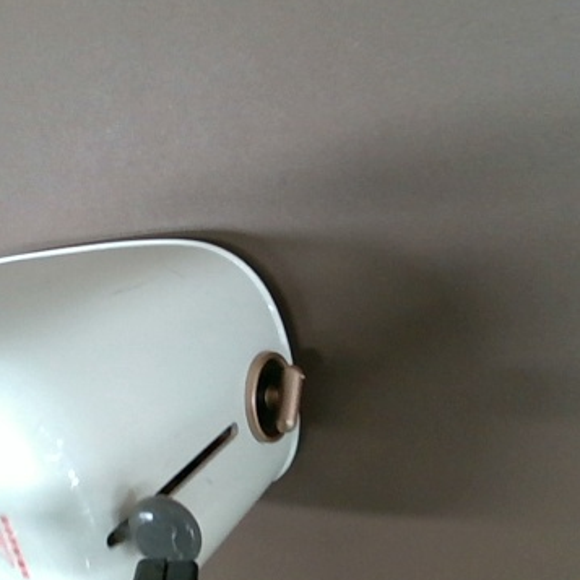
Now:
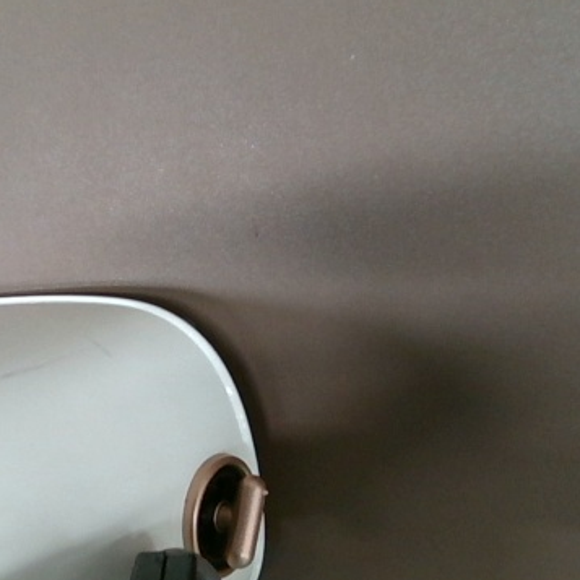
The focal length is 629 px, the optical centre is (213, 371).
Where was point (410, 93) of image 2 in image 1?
[400, 69]
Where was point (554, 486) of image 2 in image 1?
[516, 358]
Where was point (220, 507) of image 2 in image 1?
[269, 390]
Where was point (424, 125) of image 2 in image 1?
[411, 93]
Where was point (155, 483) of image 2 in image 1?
[225, 369]
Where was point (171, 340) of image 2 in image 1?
[224, 267]
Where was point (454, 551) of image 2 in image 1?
[445, 417]
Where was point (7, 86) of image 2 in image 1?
[71, 73]
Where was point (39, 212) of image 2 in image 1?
[101, 175]
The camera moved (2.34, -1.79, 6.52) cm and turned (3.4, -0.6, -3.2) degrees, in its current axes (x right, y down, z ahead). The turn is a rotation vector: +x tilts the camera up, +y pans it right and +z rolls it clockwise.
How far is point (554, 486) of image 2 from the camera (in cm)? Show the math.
In image 1: (516, 358)
Lens distortion: small
Corrected for the turn = (516, 358) rotated by (-3.4, 0.6, 3.2) degrees = (524, 413)
Disparity in y = 413 - 486 = -73 px
Pixels from centre = 413 - 371 = 42 px
Depth = (focal length * move down - pixels from centre * move ahead) / disparity = (629 * (-1.79) - 42 * 6.52) / (-73) = (-1125.91 - 273.84) / (-73) = -1399.75 / (-73) = 19.2 cm
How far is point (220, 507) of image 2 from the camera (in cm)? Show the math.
In image 1: (269, 390)
Lens distortion: small
Corrected for the turn = (269, 390) rotated by (-3.4, 0.6, 3.2) degrees = (274, 431)
Disparity in y = 431 - 507 = -76 px
Pixels from centre = 431 - 371 = 60 px
Depth = (focal length * move down - pixels from centre * move ahead) / disparity = (629 * (-1.79) - 60 * 6.52) / (-76) = (-1125.91 - 391.2) / (-76) = -1517.11 / (-76) = 20.0 cm
